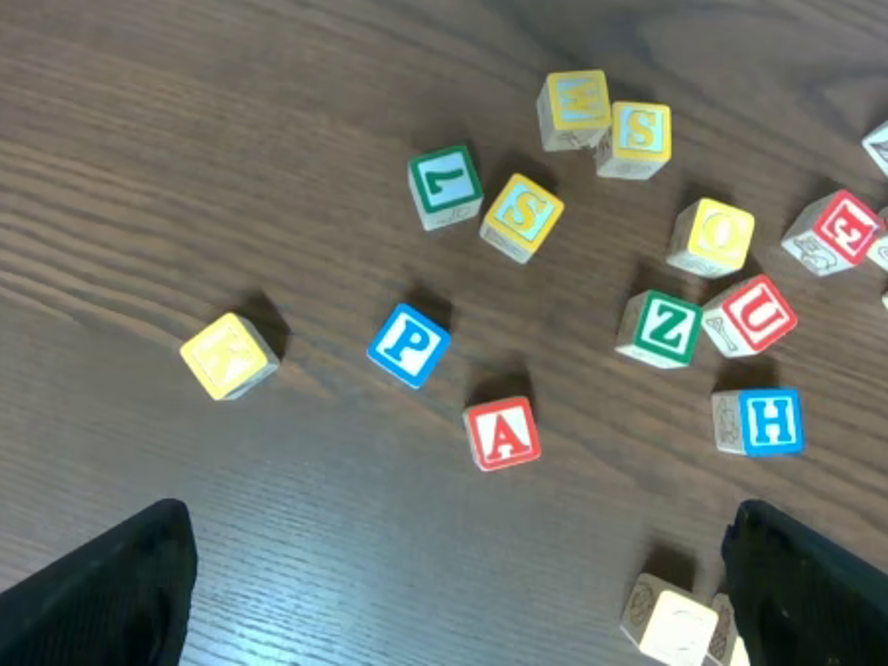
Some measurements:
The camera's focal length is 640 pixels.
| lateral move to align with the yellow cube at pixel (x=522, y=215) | right 3.3cm |
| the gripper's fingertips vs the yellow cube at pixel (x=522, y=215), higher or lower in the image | lower |
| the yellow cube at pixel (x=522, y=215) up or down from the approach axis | down |
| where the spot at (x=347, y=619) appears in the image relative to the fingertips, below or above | below |
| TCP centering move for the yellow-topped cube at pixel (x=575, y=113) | right 6.1cm, then up 2.0cm |
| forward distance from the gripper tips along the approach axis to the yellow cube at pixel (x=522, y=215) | 23.3cm |
